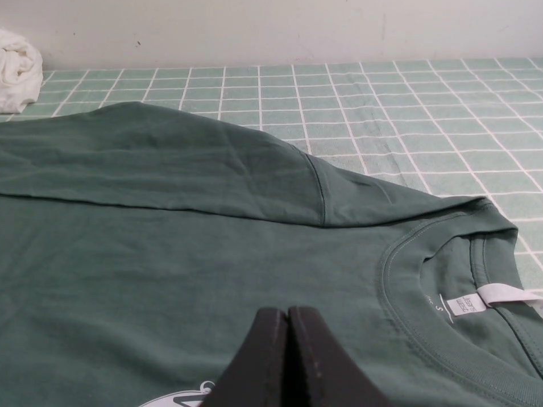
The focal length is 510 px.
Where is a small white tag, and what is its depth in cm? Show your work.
Location: (468, 303)
Opposite edges: (449, 308), (483, 301)
Apparent span = √((483 - 449)² + (308 - 301)²) = 35 px
True span ≈ 2.2 cm
Distance = focal length × true span / apparent span = 510 × 2.2 / 35 = 32.1 cm
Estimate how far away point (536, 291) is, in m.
0.343
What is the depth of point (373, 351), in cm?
30.2
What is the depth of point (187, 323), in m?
0.323
